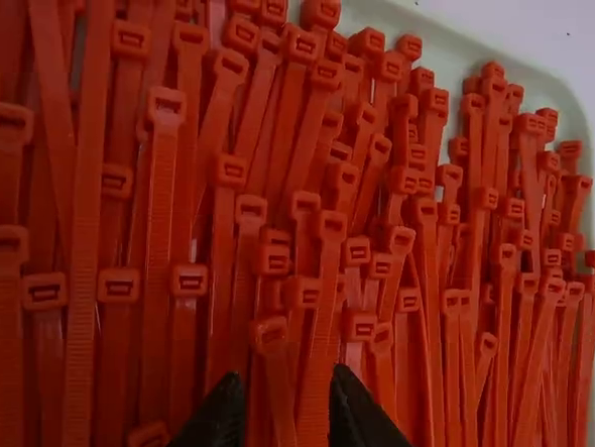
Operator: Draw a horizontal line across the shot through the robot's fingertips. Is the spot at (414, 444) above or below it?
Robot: below
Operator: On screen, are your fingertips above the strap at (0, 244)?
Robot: no
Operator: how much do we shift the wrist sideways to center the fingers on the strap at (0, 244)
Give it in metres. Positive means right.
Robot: -0.062
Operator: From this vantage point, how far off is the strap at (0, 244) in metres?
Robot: 0.083
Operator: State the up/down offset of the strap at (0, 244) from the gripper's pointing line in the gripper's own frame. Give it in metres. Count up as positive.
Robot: 0.036
